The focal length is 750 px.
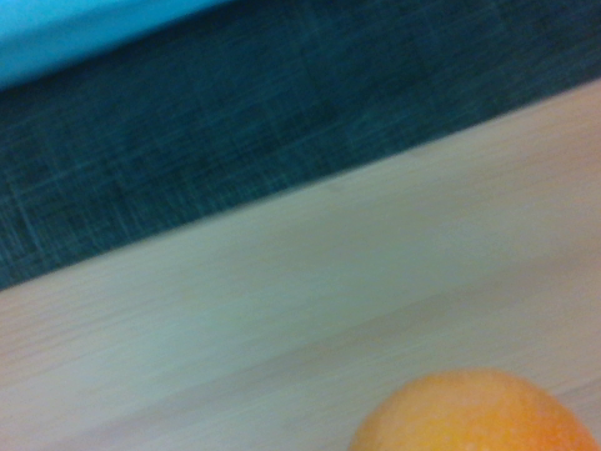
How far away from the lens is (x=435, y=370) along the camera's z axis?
31.2 centimetres

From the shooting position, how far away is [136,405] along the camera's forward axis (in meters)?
0.30

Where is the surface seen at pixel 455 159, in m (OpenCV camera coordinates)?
(0.063, -0.027, 0.313)

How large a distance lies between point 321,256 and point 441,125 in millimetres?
72

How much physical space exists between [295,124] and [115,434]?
5.67 inches

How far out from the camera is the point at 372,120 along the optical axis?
30.6 centimetres

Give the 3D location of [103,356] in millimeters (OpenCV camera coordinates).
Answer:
(-79, 53, 302)

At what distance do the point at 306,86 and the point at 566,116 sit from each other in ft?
0.35

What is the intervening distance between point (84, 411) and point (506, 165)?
198 millimetres

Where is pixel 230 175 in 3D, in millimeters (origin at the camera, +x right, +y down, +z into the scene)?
(-28, -20, 302)

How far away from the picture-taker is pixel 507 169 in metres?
0.31

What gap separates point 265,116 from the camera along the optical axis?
0.997ft

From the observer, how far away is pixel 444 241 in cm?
31.2

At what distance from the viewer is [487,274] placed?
313 millimetres

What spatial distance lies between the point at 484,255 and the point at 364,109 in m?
0.08

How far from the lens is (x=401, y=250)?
1.019ft

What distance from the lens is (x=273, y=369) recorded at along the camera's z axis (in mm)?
308
